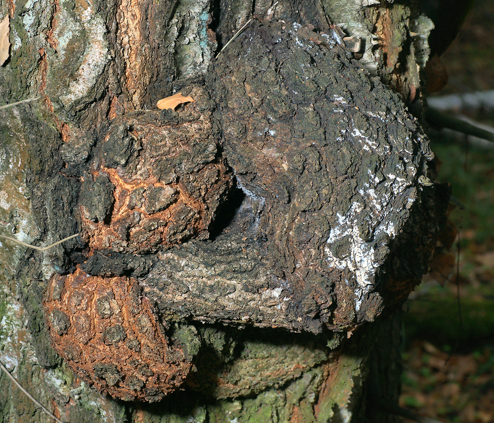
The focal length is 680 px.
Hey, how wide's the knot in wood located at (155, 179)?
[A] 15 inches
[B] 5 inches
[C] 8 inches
[B] 5 inches

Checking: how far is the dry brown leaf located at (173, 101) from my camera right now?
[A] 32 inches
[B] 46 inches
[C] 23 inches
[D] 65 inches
[C] 23 inches

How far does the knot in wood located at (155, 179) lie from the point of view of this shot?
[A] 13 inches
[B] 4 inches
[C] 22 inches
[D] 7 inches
[C] 22 inches

